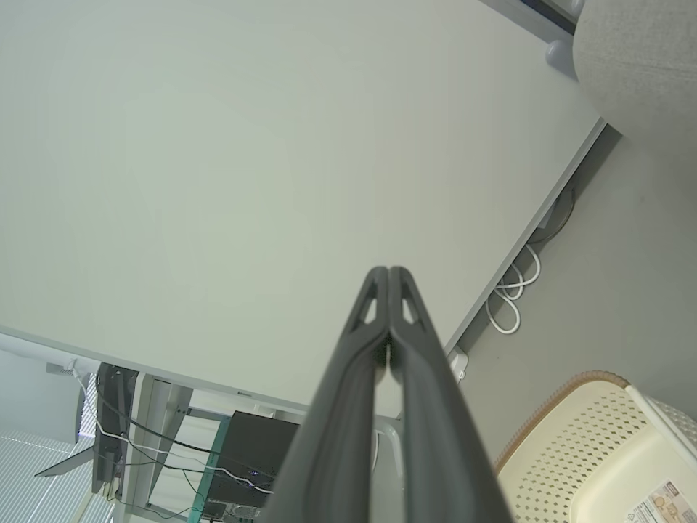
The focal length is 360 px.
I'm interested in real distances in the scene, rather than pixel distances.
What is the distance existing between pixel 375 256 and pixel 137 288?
1.609 feet

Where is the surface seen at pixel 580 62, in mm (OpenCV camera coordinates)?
(234, -202, 326)

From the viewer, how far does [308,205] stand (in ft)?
2.231

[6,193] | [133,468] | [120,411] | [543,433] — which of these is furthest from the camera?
[133,468]

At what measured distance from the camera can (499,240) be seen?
0.712m

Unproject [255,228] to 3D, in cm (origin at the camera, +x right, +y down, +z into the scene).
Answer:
(-17.7, -6.4, 70.4)

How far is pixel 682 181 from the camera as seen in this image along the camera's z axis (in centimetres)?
47.9

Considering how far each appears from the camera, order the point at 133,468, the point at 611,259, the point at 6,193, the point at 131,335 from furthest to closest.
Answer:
the point at 133,468
the point at 131,335
the point at 6,193
the point at 611,259

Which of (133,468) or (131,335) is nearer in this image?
(131,335)

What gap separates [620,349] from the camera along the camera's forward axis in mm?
496

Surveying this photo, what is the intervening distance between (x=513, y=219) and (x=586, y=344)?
0.272m

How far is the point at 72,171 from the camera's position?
0.652 meters

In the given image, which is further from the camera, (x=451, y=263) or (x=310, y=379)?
(x=310, y=379)

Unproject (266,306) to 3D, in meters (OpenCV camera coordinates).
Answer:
(-0.175, 0.096, 0.794)

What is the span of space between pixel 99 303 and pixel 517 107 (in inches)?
35.91

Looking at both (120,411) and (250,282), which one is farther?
(120,411)

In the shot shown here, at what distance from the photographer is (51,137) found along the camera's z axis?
0.624 m

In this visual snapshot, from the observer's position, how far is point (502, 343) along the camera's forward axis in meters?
0.773

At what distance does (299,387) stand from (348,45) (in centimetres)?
76.1

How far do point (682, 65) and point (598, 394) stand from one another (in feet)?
1.187

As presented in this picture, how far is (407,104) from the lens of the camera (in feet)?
1.935

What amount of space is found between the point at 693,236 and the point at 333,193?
0.575 m

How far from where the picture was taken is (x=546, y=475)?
0.465 metres
